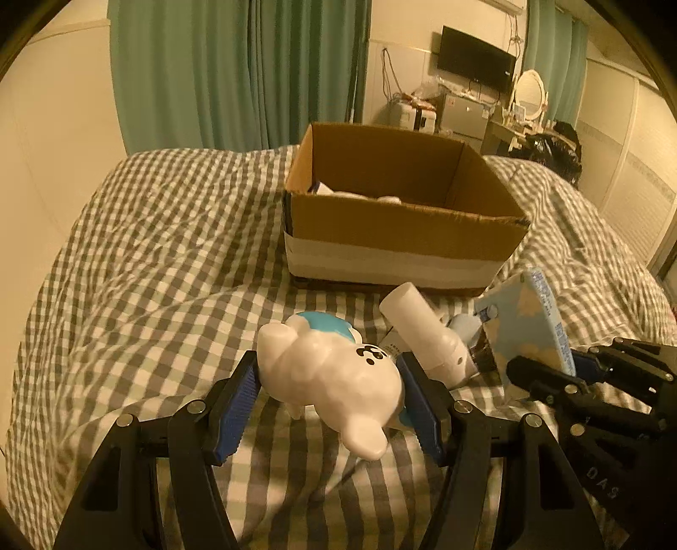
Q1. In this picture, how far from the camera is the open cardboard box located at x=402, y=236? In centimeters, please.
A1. 19.8 centimeters.

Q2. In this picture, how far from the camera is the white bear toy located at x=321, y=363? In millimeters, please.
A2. 95 millimeters.

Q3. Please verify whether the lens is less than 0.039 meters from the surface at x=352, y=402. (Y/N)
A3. N.

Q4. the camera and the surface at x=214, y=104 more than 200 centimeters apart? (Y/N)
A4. N.

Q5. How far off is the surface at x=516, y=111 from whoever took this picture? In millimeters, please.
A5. 1433 millimeters.

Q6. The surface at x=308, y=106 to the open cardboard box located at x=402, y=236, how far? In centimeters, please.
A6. 226.8 centimeters.

